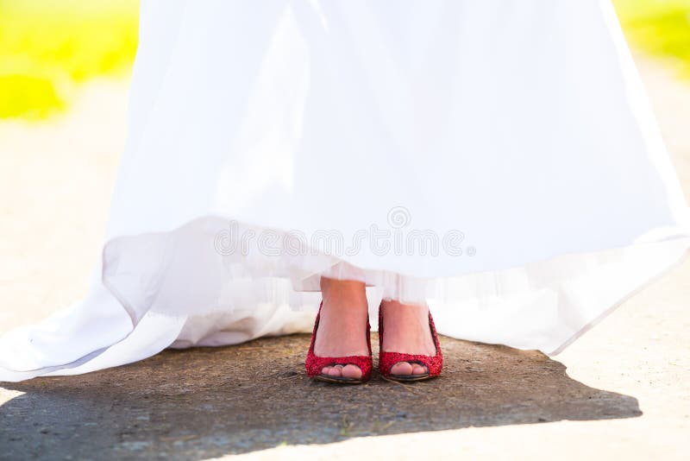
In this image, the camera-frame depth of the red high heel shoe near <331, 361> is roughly 1.6 m.
